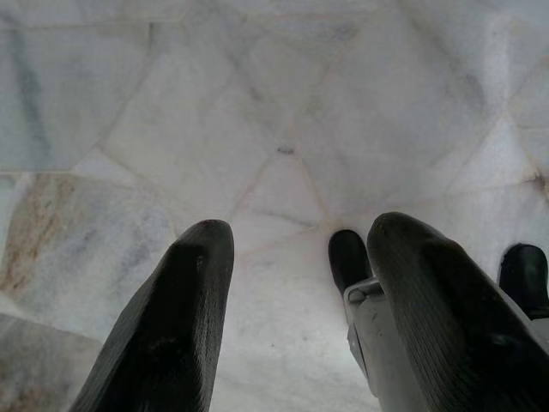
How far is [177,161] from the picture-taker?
28.07 inches

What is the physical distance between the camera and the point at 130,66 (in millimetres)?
743

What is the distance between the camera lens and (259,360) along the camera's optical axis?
68.3 cm

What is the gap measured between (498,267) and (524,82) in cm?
34.5

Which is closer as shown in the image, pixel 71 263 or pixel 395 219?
pixel 395 219

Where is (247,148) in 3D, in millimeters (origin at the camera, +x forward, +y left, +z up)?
(696, 61, 115)

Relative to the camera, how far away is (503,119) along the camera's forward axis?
644mm

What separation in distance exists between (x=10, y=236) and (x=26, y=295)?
0.13 meters

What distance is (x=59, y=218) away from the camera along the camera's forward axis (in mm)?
741

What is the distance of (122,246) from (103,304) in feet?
0.42

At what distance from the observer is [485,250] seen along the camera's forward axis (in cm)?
63.8

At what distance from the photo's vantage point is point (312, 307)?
2.209 feet

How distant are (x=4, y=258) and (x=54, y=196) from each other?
6.94 inches

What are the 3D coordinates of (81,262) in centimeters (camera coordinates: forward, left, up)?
(73.2, 41.6, -11.9)

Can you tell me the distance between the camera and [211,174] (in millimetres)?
703

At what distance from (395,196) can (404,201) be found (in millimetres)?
18

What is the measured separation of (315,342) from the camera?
26.45 inches

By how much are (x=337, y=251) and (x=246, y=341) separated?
253 mm

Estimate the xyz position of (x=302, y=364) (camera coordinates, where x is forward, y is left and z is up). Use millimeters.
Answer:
(674, -47, -307)

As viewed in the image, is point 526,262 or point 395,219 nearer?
point 395,219
